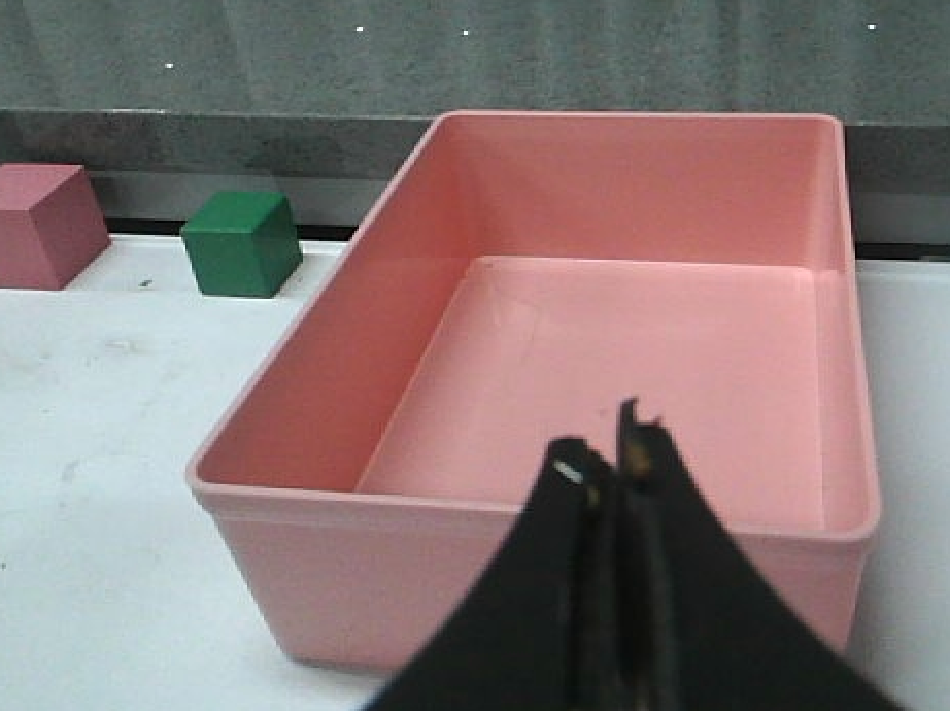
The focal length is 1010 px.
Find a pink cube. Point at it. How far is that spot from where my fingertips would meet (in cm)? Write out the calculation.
Where the fingertips would meet: at (619, 512), depth ≈ 11.7 cm
Pink cube: at (29, 225), depth ≈ 63.8 cm
Forward = object depth - fingertip depth = 63.8 - 11.7 = 52.1 cm
Right of the fingertips ≈ -35.4 cm
Down from the fingertips ≈ -3.7 cm
Straight-line distance = √(forward² + right² + down²) = √(52.1² + (-35.4)² + (-3.7)²) = 63.1 cm
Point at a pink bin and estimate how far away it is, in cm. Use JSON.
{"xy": [551, 266], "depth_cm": 64.5}
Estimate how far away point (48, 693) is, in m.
0.404
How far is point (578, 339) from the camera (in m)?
0.579
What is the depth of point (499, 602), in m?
0.080
